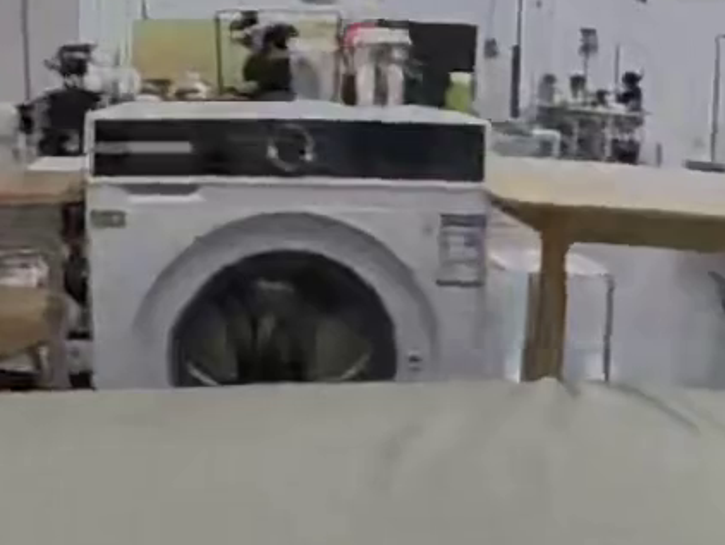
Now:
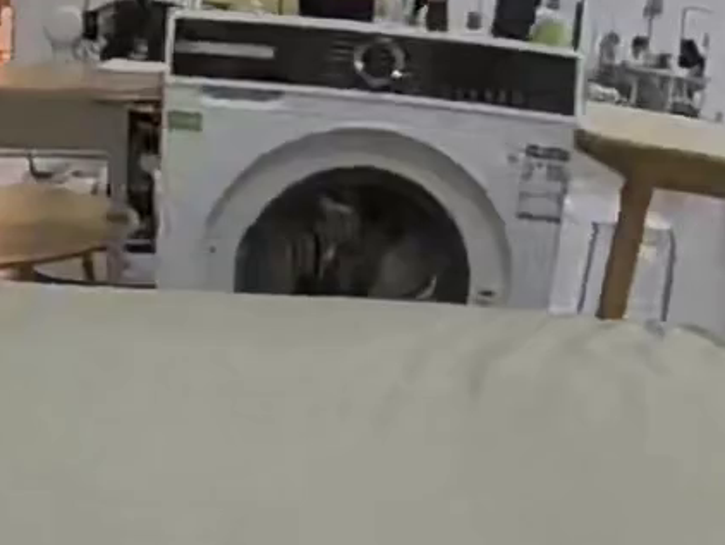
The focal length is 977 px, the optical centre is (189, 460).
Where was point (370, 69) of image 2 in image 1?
[282, 155]
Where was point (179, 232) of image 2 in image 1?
[112, 327]
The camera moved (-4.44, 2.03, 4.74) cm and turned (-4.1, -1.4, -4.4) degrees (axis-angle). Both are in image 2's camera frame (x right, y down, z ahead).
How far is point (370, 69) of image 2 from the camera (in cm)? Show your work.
Match in image 1: (282, 155)
Lens distortion: too large to triangulate
Depth by eye ≈ 124.7 cm
